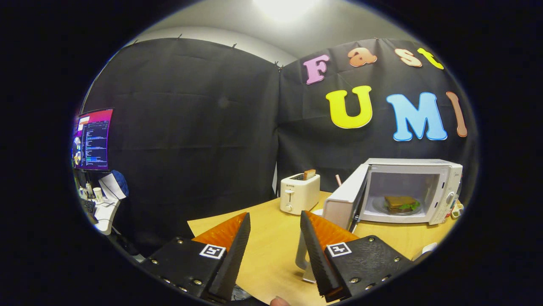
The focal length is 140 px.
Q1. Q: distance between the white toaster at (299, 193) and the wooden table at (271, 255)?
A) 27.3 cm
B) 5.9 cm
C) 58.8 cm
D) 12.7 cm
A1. A) 27.3 cm

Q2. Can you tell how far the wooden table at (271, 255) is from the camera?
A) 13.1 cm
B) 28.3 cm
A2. B) 28.3 cm

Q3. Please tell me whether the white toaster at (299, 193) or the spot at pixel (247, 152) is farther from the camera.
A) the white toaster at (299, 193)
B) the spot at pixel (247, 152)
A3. B) the spot at pixel (247, 152)

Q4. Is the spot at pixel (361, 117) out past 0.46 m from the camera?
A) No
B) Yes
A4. B) Yes

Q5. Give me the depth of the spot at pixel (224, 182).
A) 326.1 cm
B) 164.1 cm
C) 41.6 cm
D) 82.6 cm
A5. D) 82.6 cm

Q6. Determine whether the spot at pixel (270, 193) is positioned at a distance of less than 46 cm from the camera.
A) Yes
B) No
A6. B) No

